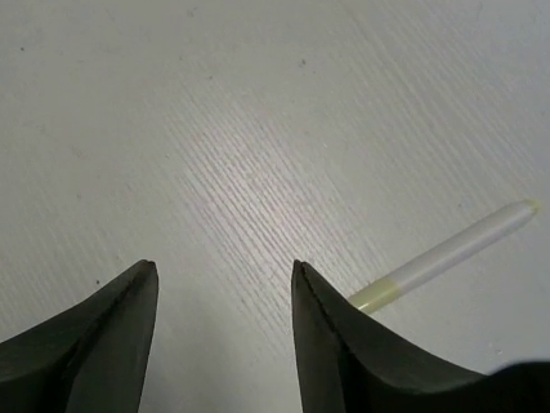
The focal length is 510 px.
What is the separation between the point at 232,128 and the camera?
0.277m

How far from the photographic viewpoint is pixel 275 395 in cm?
25.0

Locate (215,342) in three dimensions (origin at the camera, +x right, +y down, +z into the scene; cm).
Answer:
(-3.0, 6.9, 25.2)

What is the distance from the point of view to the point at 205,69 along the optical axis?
0.282 meters

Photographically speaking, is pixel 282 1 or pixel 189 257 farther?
pixel 282 1

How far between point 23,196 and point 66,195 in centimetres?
2.2

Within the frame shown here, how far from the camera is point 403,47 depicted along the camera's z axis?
11.80 inches

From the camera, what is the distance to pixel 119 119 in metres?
0.270

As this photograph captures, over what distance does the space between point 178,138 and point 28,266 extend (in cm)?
10.2

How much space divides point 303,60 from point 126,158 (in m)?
0.114

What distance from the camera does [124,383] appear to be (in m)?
0.108

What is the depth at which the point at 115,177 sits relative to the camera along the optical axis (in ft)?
0.863

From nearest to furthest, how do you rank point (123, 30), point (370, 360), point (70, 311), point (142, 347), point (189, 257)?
point (370, 360)
point (70, 311)
point (142, 347)
point (189, 257)
point (123, 30)

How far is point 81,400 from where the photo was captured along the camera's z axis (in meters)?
0.080

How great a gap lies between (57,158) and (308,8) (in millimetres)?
166

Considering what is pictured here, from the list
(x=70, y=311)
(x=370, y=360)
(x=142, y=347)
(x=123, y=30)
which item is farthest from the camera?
(x=123, y=30)

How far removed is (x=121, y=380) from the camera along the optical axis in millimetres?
105

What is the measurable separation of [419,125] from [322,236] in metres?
0.086

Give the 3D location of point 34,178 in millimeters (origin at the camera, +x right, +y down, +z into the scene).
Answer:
(-127, -15, 257)

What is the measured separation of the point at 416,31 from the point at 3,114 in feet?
0.782

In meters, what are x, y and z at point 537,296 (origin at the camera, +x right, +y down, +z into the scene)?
(0.142, 0.048, 0.278)

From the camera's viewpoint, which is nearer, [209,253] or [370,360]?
[370,360]
